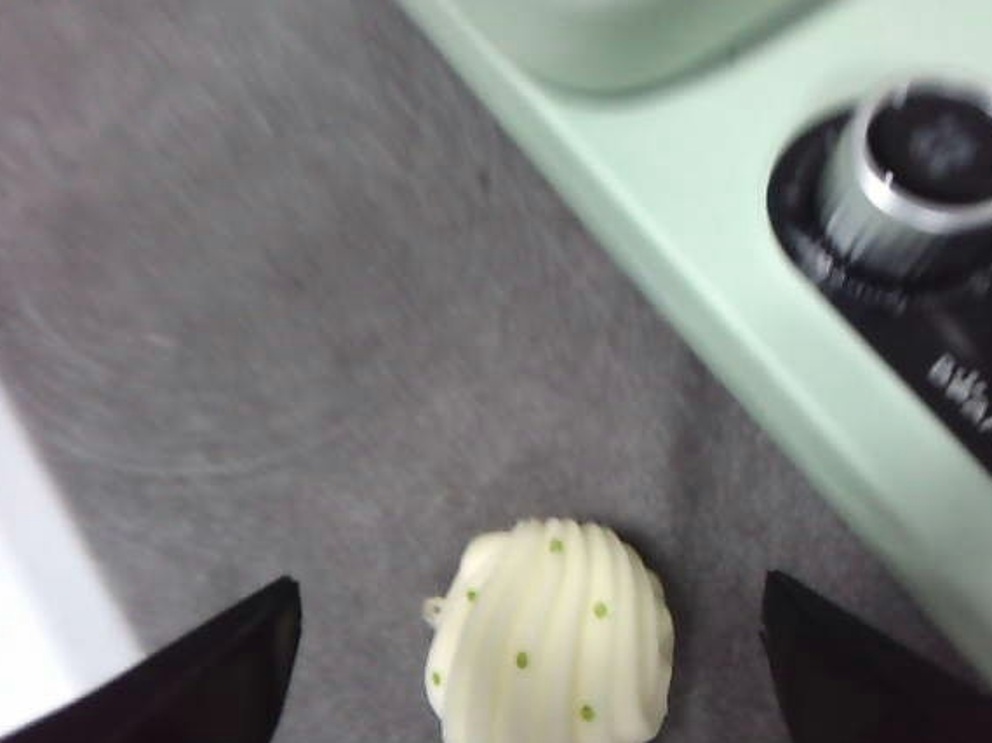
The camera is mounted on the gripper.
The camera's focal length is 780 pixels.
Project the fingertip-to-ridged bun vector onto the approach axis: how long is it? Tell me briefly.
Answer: Estimated 0.028 m.
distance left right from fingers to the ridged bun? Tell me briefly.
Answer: Maybe 0.004 m right.
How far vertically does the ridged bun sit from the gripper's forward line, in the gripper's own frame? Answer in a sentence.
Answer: Shift 0.032 m down to line up.
